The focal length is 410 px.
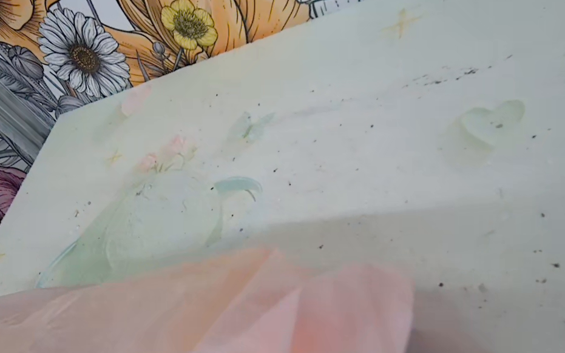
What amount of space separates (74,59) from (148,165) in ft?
0.738

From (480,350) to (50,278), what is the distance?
0.399 metres

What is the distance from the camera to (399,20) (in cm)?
39.6

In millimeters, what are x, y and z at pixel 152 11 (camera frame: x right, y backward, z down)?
(-150, -493, -168)

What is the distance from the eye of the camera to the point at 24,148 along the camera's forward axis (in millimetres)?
655

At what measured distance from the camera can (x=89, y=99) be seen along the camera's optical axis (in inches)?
24.12

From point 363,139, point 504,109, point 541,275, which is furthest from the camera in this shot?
point 363,139

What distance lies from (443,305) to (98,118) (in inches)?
20.04

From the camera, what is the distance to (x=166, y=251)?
1.139 feet

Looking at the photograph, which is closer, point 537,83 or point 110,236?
point 537,83

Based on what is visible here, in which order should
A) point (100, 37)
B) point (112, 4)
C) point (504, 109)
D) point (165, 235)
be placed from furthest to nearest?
point (100, 37), point (112, 4), point (165, 235), point (504, 109)

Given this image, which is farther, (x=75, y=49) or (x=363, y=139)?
(x=75, y=49)

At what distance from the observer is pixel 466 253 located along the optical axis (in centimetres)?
24.0

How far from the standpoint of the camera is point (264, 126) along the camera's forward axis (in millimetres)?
391

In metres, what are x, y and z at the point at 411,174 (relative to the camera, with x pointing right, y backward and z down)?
(0.083, -0.290, 0.003)

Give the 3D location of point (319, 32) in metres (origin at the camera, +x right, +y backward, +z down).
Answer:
(0.031, -0.440, -0.123)

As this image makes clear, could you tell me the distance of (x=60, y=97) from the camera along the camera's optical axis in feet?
2.037

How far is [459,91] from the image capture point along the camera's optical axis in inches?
12.49

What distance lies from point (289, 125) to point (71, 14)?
32.5cm

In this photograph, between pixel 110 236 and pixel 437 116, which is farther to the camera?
pixel 110 236

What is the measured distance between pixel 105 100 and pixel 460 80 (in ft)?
1.523

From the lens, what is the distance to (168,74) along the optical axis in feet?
1.783

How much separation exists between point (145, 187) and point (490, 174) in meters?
0.308
